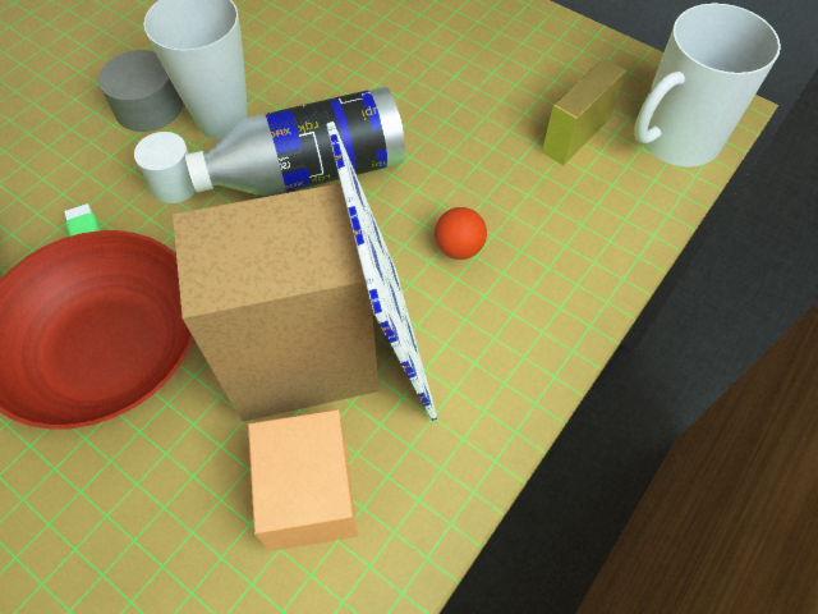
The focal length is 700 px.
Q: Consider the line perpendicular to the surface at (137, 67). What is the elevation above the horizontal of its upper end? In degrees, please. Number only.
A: 90
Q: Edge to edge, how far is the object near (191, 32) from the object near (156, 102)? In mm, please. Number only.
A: 13
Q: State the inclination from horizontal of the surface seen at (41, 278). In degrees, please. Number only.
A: 51
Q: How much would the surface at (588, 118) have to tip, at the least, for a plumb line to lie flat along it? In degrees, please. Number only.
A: 1
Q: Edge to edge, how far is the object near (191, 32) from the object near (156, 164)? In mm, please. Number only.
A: 30
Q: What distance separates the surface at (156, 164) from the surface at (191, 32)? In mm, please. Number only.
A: 118
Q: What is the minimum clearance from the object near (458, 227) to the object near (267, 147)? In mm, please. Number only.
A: 62
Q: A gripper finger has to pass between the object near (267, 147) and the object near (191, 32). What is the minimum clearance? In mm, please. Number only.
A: 25
